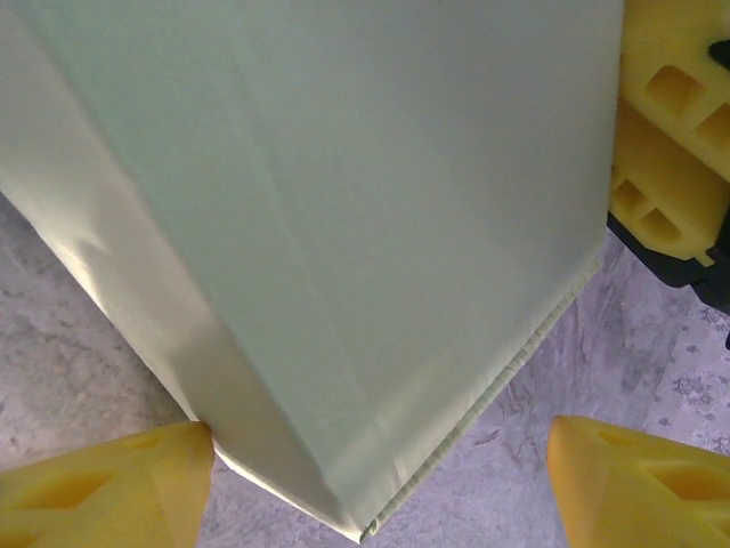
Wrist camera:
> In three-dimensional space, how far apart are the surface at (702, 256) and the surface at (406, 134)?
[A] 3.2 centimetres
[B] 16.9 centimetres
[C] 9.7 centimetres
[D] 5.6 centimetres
[C] 9.7 centimetres
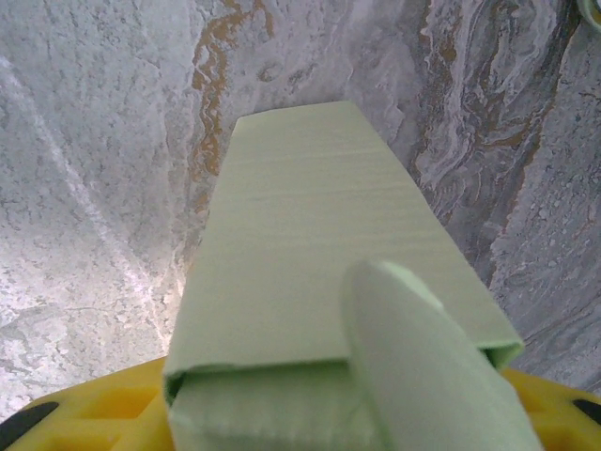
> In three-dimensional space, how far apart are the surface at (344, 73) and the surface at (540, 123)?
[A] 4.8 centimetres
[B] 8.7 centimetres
[B] 8.7 centimetres
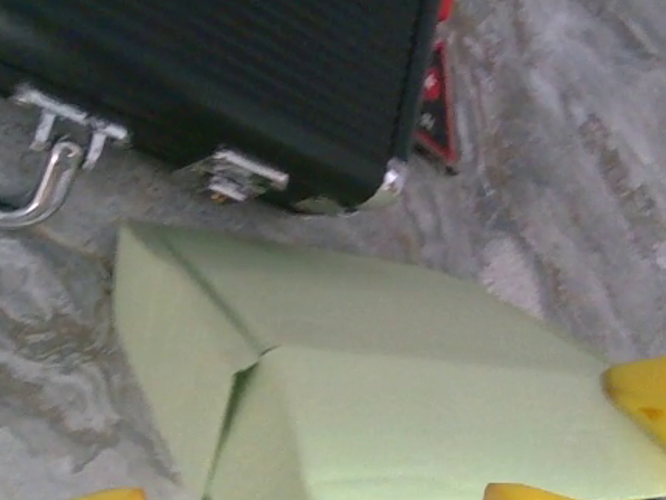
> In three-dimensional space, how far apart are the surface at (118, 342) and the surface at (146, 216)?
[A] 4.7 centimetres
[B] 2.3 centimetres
[A] 4.7 centimetres
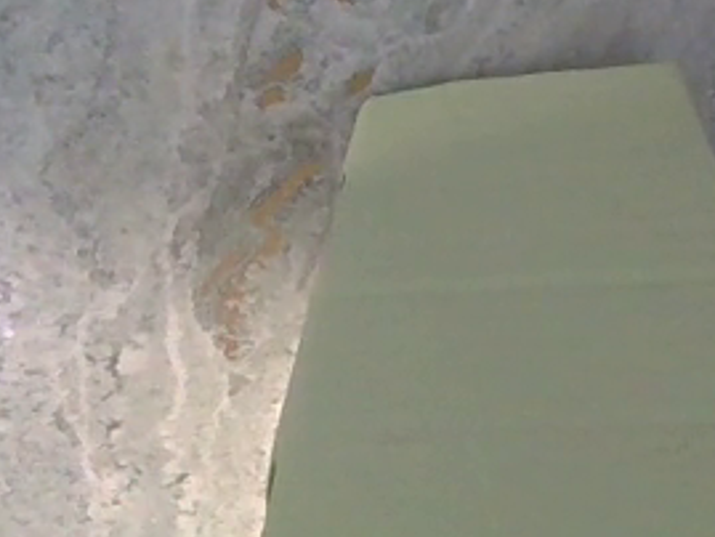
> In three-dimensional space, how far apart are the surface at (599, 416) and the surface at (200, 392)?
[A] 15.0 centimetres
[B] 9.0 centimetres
[B] 9.0 centimetres
